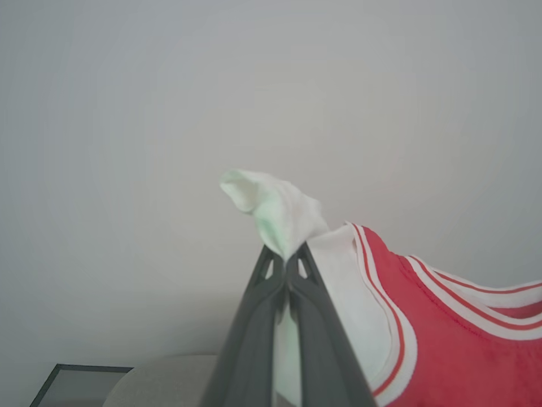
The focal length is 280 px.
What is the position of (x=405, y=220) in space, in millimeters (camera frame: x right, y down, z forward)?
(237, 31, 478)

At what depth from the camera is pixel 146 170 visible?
0.442m

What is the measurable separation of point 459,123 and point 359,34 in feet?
0.644

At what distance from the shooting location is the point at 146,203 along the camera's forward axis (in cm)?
46.8

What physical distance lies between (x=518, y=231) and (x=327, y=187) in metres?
0.377

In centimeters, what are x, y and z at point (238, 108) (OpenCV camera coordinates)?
(-4.6, -13.4, 38.9)

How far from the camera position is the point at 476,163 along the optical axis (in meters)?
0.413

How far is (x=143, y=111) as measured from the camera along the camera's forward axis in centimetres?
39.4

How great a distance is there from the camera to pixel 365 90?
37.3 centimetres

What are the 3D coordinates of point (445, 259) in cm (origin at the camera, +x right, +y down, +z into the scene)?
(34.0, 11.1, 52.1)

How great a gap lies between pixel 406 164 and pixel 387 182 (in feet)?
0.138

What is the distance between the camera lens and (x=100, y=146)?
0.420m

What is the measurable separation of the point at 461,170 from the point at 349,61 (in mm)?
252

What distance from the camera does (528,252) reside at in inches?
19.77

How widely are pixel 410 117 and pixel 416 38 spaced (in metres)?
0.103

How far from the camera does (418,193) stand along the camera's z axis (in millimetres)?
448

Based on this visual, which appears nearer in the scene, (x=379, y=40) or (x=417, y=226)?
(x=379, y=40)

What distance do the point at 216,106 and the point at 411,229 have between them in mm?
390

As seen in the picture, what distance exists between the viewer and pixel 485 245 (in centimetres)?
49.9

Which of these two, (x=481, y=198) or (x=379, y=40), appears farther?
(x=481, y=198)

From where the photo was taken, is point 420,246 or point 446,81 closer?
point 446,81
